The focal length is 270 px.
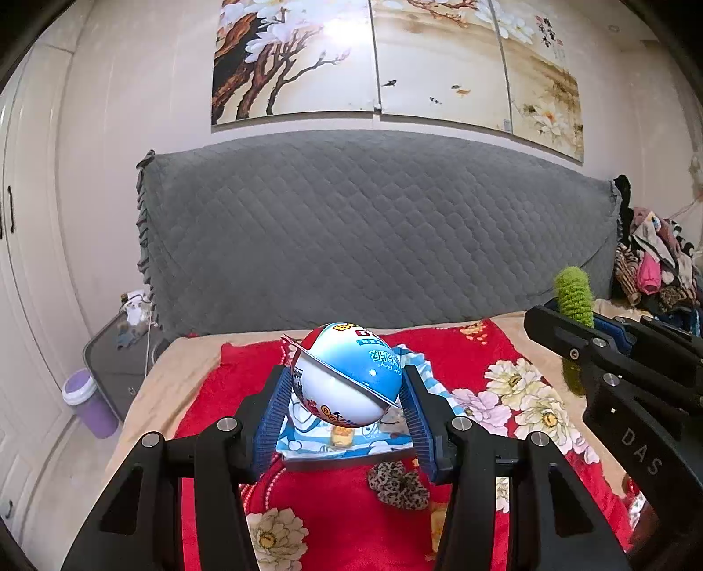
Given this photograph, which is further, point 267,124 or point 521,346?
point 267,124

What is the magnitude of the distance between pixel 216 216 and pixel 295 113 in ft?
1.549

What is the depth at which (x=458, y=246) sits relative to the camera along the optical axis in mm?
808

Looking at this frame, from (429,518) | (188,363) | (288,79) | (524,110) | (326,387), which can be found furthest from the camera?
(524,110)

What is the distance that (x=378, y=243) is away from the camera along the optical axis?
783 millimetres

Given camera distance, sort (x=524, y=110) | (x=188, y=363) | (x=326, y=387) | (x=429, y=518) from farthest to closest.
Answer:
1. (x=524, y=110)
2. (x=188, y=363)
3. (x=429, y=518)
4. (x=326, y=387)

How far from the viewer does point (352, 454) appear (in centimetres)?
40.1

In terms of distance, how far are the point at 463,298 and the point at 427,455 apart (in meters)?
0.870

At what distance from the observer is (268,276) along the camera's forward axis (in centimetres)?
77.6

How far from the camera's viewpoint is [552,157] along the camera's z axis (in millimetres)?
932

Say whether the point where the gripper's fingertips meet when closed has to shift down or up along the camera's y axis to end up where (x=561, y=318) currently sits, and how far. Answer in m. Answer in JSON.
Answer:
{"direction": "up", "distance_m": 0.027}

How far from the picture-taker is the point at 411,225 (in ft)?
2.547

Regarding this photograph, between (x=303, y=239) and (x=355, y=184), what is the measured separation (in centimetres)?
22.1

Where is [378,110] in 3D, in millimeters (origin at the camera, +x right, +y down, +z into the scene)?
(115, -697, 810)

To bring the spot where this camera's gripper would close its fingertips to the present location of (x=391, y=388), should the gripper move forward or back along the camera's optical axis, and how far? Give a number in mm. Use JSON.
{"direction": "back", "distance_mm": 27}

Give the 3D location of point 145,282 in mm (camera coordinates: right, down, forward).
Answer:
(-699, -64, 747)

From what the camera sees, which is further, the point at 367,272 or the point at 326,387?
the point at 367,272

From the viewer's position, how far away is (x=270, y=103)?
755 mm

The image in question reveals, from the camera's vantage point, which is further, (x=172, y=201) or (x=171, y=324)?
(x=171, y=324)

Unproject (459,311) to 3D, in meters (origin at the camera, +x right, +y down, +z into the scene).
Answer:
(0.380, 0.036, 0.869)

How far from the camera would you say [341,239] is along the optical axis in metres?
0.770

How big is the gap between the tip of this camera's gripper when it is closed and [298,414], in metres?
0.434

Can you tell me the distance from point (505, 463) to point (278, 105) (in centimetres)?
106.8

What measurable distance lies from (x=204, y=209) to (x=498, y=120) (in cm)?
119.9

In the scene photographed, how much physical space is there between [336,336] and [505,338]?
2.362 ft

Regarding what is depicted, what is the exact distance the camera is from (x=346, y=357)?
10.3cm

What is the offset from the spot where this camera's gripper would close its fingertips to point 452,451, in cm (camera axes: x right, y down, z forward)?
(3.2, 1.1, -6.1)
